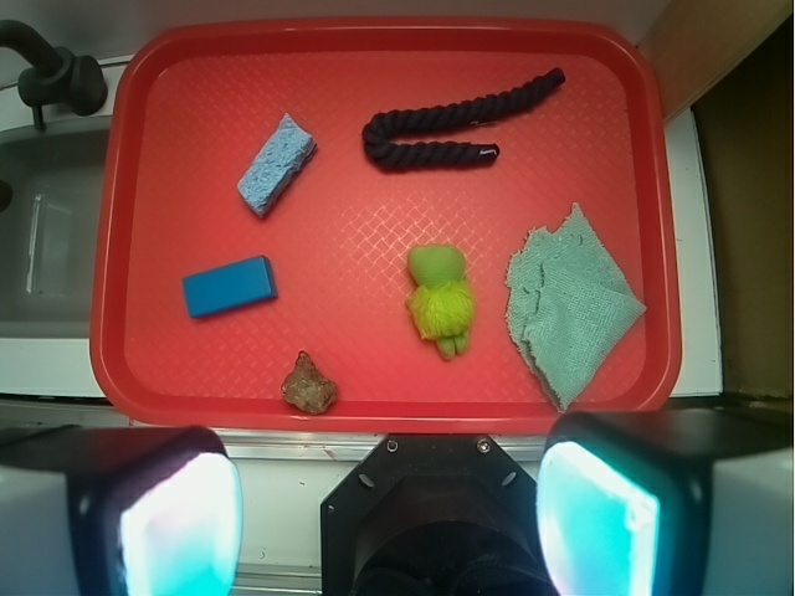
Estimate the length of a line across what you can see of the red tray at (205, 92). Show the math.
Physical size ≈ 43.4 cm
Edges: (101, 222), (671, 228)
Size in the image = √((671 − 101)² + (228 − 222)²) = 570 px
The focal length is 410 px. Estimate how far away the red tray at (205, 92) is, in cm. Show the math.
Depth = focal length × physical size ÷ size in the image = 410 × 43.4 ÷ 570 = 31.2 cm
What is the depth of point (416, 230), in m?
0.312
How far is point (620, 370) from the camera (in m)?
0.297
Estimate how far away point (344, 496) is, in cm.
27.4
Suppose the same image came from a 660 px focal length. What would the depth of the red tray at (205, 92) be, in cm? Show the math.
Depth = focal length × physical size ÷ size in the image = 660 × 43.4 ÷ 570 = 50.3 cm
